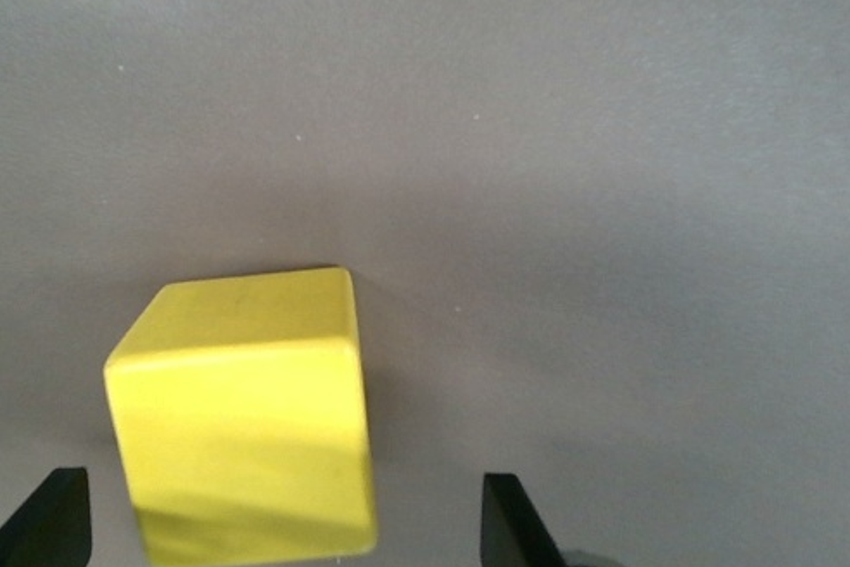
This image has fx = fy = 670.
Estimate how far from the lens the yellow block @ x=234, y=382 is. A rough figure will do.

Close to 13 cm.

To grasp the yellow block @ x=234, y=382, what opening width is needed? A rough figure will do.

The yellow block @ x=234, y=382: about 5 cm.

